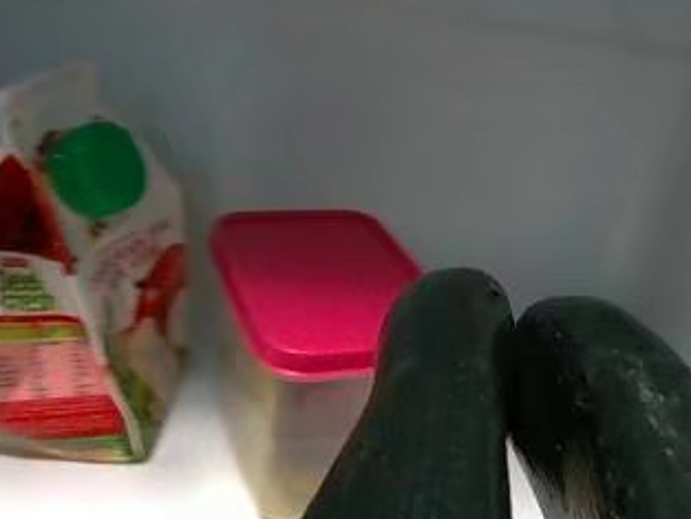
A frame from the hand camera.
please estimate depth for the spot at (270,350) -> Close to 0.25 meters.
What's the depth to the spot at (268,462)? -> Roughly 0.27 meters.
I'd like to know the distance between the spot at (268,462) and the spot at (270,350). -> 0.04 meters or so.
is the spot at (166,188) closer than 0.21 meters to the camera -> no
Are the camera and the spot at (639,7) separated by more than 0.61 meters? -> no
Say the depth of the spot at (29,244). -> 0.27 meters from the camera.
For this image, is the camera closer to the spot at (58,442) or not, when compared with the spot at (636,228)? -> yes
